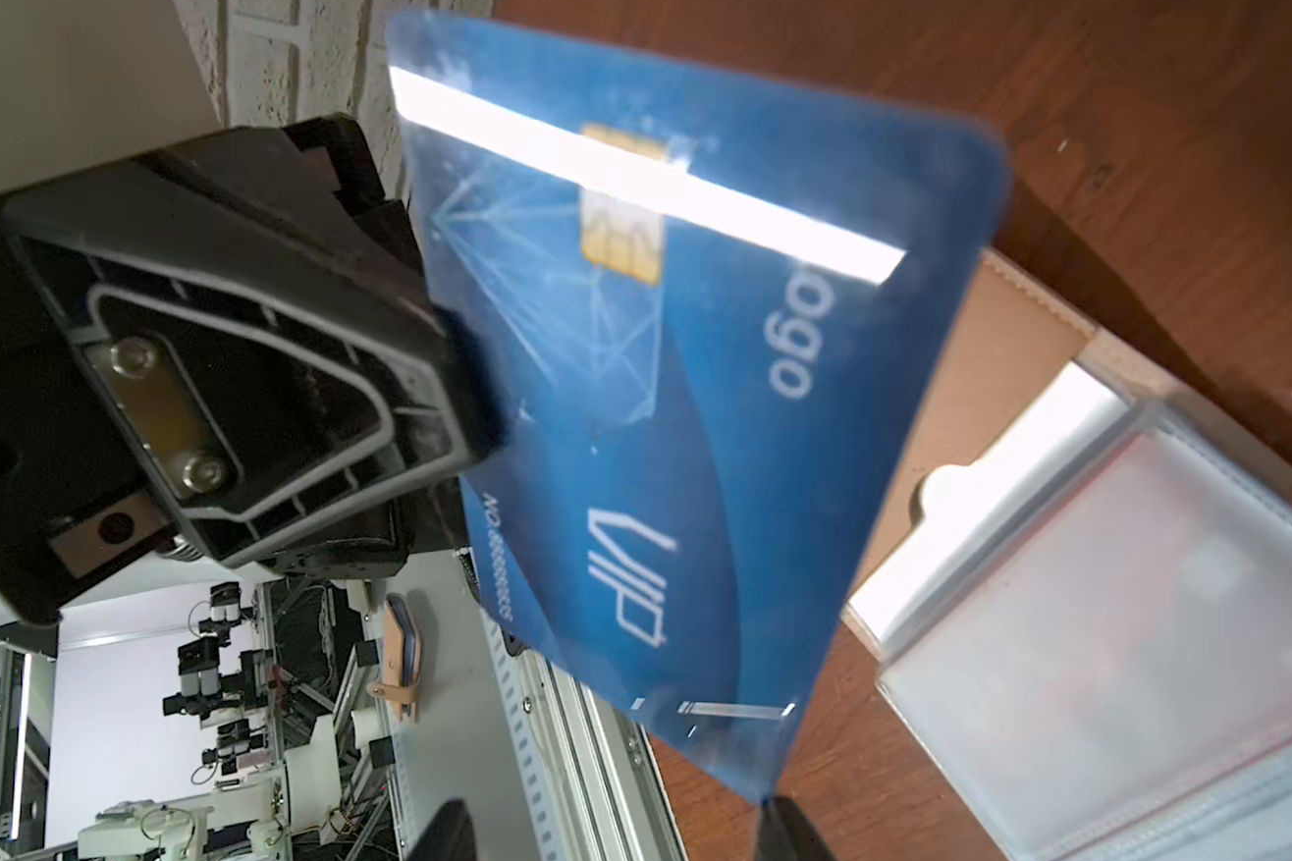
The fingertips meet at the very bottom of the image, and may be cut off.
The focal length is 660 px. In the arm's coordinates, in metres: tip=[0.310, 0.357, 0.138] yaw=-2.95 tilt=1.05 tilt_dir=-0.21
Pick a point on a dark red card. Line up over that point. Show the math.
Dark red card: pixel (1169, 638)
Spot straight below the gripper: (1044, 642)
Error right in the picture: about 0.023 m
Error up in the picture: about 0.009 m
Picture right, in the arm's axes = (cos(yaw), sin(yaw)) = (cos(-2.95), sin(-2.95)) = (-0.982, -0.190)
Picture up, in the arm's axes = (-sin(yaw), cos(yaw)) = (0.190, -0.982)
Move = error right * picture right + error up * picture up = 0.023 * (-0.982, -0.190) + 0.009 * (0.190, -0.982) = (-0.021, -0.013) m
New position = tip + move = (0.310, 0.357) + (-0.021, -0.013) = (0.289, 0.344) m
Distance to move = sqrt((-0.021)^2 + (-0.013)^2) = 0.025 m
Lined up to begin with (within 0.02 m)? 0.025 >= 0.02, so no
